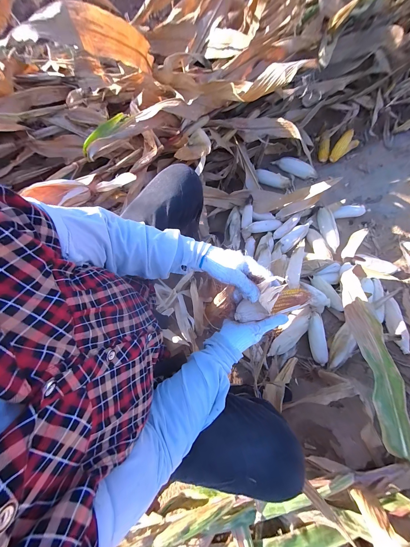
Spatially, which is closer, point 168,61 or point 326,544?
point 326,544

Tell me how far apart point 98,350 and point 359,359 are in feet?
3.207

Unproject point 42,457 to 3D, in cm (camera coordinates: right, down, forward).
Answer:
(-13.2, 14.9, 17.4)

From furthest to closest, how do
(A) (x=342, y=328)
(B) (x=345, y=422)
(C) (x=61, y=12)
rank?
(A) (x=342, y=328)
(B) (x=345, y=422)
(C) (x=61, y=12)

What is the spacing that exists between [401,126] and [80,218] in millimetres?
1631

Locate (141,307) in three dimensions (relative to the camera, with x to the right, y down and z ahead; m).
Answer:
(-0.106, 0.058, 0.360)

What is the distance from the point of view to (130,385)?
284mm

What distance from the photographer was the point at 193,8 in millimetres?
884

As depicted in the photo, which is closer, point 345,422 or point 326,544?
point 326,544

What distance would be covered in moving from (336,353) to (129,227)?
85.8cm

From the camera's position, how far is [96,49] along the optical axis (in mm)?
479

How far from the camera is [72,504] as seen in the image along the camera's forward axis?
18.3cm

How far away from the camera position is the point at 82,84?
0.741 metres

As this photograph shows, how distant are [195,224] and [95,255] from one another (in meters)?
0.328

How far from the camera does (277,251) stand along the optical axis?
0.905 meters

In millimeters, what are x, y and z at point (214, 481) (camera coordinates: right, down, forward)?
(16, 338, 349)

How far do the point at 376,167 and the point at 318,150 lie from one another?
318 mm

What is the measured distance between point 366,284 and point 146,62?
113.9 cm

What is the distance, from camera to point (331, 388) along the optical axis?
61.6 centimetres

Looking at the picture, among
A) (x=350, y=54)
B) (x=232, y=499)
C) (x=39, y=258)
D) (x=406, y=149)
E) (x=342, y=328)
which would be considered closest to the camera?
(x=39, y=258)

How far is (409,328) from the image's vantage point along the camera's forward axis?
0.852 m

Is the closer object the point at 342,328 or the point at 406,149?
the point at 342,328

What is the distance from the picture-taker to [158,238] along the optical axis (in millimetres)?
399
